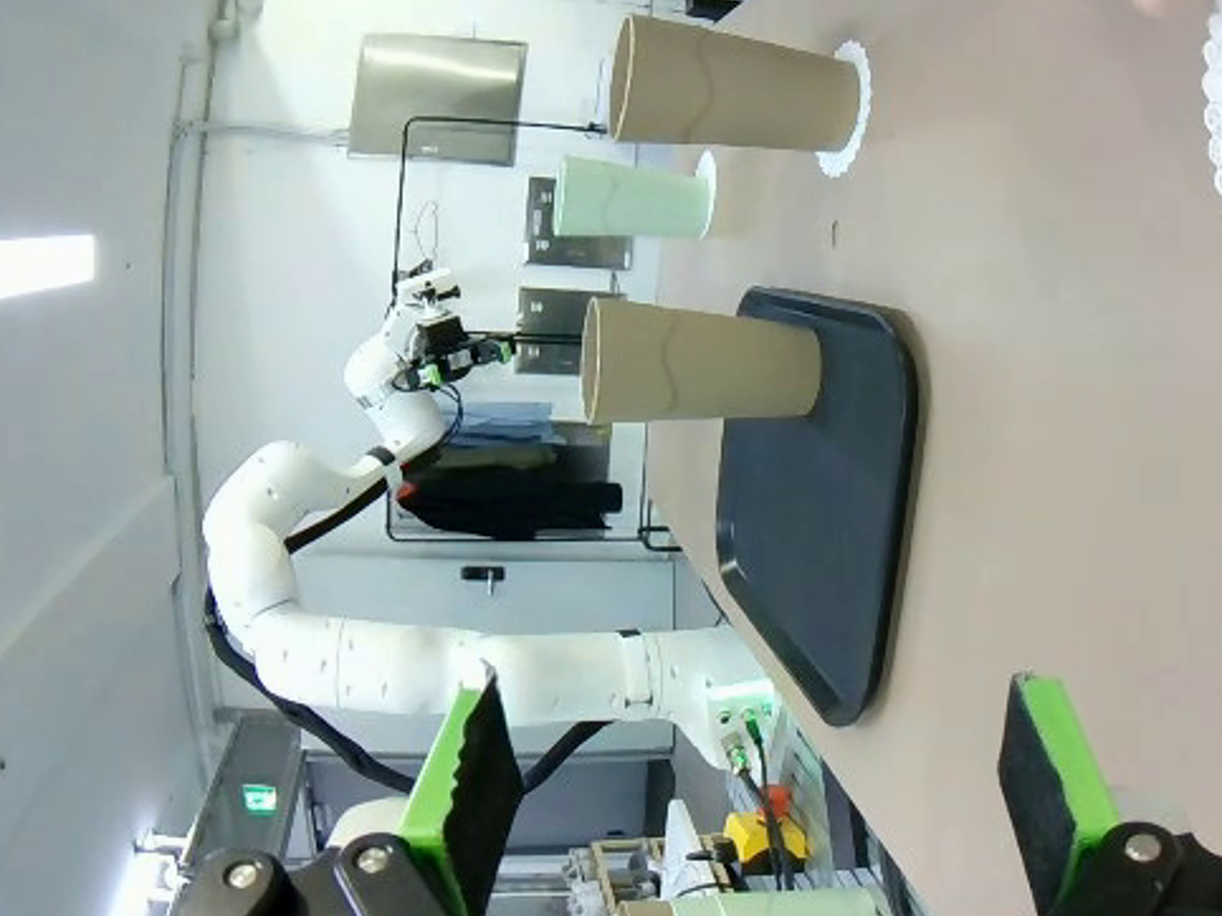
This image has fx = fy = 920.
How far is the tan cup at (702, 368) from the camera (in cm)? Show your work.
True size ≈ 7.0 cm
Edge pixels: (702, 312), (702, 416)
Size in pixels = 416 - 312 = 104 px
Depth = focal length × true size / size in pixels = 920 × 7.0 / 104 = 61.9 cm
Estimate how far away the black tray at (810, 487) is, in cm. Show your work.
True size ≈ 26.2 cm
Edge pixels: (792, 677), (835, 300)
Size in pixels = √((835 - 792)² + (677 - 300)²) = 379 px
Depth = focal length × true size / size in pixels = 920 × 26.2 / 379 = 63.6 cm
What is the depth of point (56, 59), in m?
2.04
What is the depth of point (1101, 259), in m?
0.35
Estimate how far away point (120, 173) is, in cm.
273.0
